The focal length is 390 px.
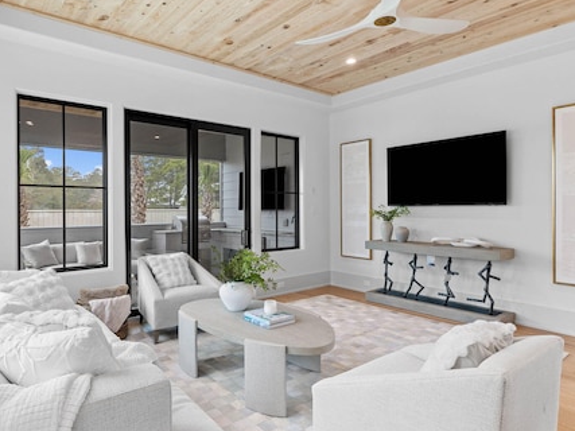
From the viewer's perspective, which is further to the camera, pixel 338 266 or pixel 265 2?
pixel 338 266

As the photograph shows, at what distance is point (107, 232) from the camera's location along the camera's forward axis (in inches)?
154

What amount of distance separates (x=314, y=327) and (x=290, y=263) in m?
3.00

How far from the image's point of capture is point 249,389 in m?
2.39

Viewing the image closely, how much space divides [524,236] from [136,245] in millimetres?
4128

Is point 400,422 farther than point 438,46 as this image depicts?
No

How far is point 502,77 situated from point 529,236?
5.69 feet

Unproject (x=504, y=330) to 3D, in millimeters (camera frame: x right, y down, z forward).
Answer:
(889, 478, 1747)

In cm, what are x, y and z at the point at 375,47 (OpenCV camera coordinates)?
(89, -175, 421)

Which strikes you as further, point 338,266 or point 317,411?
point 338,266

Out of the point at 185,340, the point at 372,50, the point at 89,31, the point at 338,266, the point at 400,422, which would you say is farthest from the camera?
the point at 338,266

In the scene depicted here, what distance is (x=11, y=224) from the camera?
3.24 meters

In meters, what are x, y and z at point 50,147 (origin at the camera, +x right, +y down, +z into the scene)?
(-2.31, -0.66, 3.58)

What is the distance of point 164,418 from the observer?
4.09ft

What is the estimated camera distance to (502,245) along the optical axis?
4.57 m

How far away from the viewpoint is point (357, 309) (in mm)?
4799

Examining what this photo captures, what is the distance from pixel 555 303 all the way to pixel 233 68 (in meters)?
4.27

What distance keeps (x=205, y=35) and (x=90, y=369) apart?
3.40 m

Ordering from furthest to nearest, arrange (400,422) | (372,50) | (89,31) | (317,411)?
(372,50) > (89,31) > (317,411) > (400,422)

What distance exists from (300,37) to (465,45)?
1.75m

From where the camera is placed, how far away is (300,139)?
19.4 ft

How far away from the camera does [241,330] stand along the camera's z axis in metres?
2.58

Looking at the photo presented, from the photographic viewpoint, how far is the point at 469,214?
485cm
